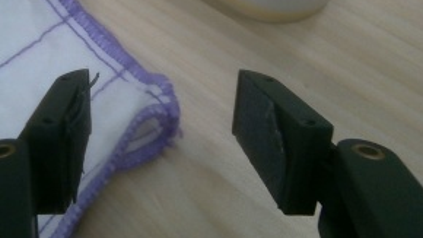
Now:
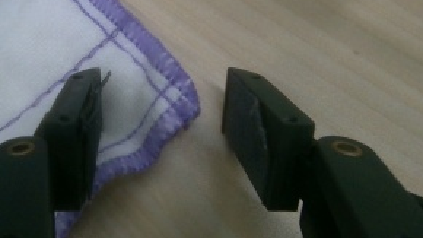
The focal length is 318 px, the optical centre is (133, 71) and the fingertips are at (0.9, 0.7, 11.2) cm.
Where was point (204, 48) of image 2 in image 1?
[190, 84]
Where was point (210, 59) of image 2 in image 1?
[195, 92]
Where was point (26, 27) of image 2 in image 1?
[53, 70]
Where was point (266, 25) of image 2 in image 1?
[237, 65]
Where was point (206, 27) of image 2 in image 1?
[191, 67]
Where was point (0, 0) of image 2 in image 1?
[34, 50]
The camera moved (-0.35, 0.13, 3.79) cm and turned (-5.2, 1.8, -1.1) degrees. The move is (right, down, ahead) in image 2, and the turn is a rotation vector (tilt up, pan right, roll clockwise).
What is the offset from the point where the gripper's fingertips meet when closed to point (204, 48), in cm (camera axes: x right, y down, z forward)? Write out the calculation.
Same point in image 1: (190, 84)
Lens distortion: small
With the camera's turn undone = (190, 84) rotated by (5.2, -1.8, 1.1) degrees = (180, 56)
Parallax in x = 180 - 204 = -24 px
Pixels from centre = 180 - 133 = 47 px
Depth = (focal length * move right - pixels from centre * move ahead) / parallax = (318 * (-0.35) - 47 * 3.79) / (-24) = (-111.3 - 178.13) / (-24) = -289.43 / (-24) = 12.1 cm
Right of the camera = (x - centre x) * depth / focal length = (204 - 133) * 12.1 / 318 = 2.7 cm
Down from the camera = (y - centre y) * depth / focal length = (48 - 71) * 12.1 / 318 = -0.9 cm
From the fingertips = (right, down, depth) - fingertips = (2.7, -0.9, 12.1) - (0.9, 0.7, 11.2) = (1.8, -1.6, 0.9) cm
Would closing now pinch that exact spot? maybe
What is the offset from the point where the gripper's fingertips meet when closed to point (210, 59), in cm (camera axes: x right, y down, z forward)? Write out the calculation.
Same point in image 1: (195, 92)
Lens distortion: small
With the camera's turn undone = (195, 92) rotated by (5.2, -1.8, 1.1) degrees = (184, 64)
Parallax in x = 184 - 210 = -26 px
Pixels from centre = 184 - 133 = 51 px
Depth = (focal length * move right - pixels from centre * move ahead) / parallax = (318 * (-0.35) - 51 * 3.79) / (-26) = (-111.3 - 193.29) / (-26) = -304.59 / (-26) = 11.7 cm
Right of the camera = (x - centre x) * depth / focal length = (210 - 133) * 11.7 / 318 = 2.8 cm
Down from the camera = (y - centre y) * depth / focal length = (59 - 71) * 11.7 / 318 = -0.4 cm
From the fingertips = (right, down, depth) - fingertips = (2.8, -0.4, 11.7) - (0.9, 0.7, 11.2) = (1.9, -1.1, 0.5) cm
Would closing now pinch that exact spot? maybe
